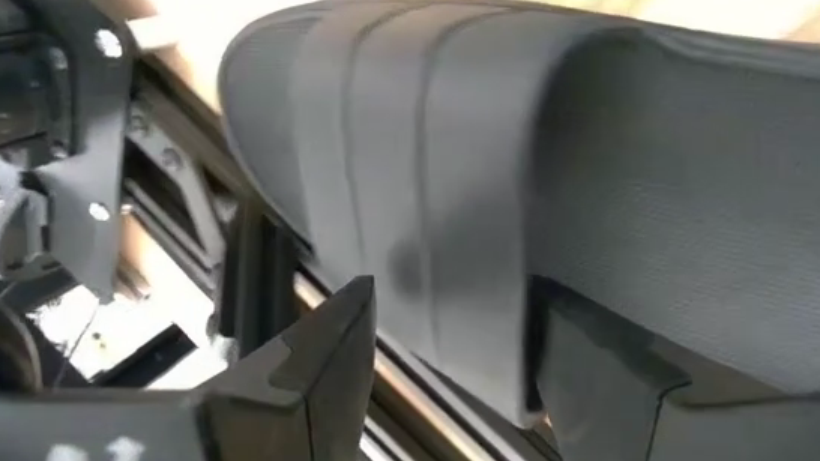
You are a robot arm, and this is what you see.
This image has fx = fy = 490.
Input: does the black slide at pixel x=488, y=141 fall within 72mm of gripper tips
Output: yes
